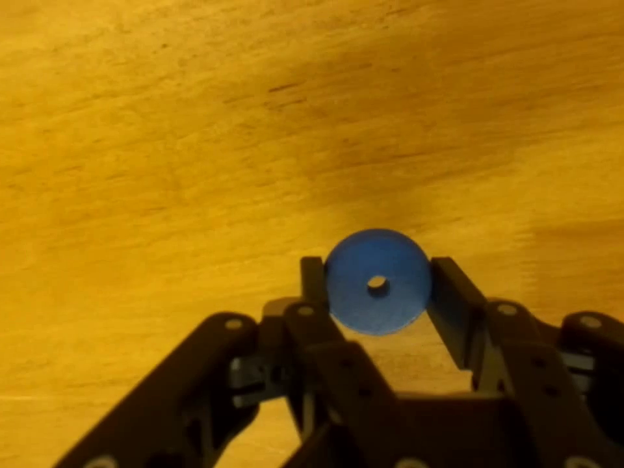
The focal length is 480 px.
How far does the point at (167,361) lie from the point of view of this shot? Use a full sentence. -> The point at (167,361) appears at a camera distance of 102 mm.
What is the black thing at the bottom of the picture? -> A robot gripper
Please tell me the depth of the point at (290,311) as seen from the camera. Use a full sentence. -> The photo places the point at (290,311) at a depth of 126 mm.
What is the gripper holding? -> A blue disc
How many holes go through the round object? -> There is one hole, in its middle.
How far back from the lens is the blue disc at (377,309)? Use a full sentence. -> The blue disc at (377,309) appears at a camera distance of 164 mm.
